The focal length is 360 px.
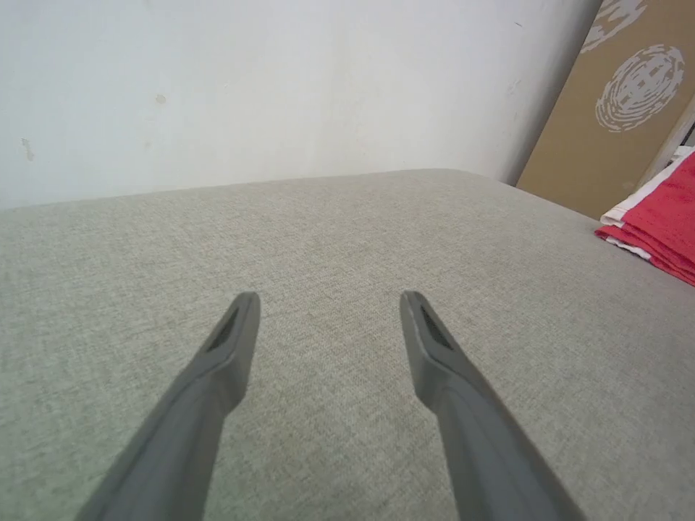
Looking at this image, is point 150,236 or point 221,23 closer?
point 150,236

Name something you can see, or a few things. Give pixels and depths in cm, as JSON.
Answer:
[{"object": "white wall", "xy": [170, 86], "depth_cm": 36.7}]

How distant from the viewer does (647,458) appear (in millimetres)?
140

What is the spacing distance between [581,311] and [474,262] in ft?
0.240

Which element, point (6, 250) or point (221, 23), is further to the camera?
point (221, 23)

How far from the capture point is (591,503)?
120 mm

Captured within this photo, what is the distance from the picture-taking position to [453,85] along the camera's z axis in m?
0.662

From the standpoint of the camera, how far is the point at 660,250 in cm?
33.3

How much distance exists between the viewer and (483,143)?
2.755ft

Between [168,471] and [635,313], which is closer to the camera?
[168,471]

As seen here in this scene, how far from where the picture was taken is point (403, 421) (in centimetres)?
13.1

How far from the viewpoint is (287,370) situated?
0.459 ft

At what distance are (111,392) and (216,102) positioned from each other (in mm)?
374

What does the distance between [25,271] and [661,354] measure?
34.4cm

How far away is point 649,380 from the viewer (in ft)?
0.597

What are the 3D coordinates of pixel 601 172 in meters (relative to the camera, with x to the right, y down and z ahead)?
(0.606, -0.210, 0.842)

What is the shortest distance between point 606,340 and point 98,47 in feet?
1.510

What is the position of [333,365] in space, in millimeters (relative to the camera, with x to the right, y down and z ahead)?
(-6, 43, 147)
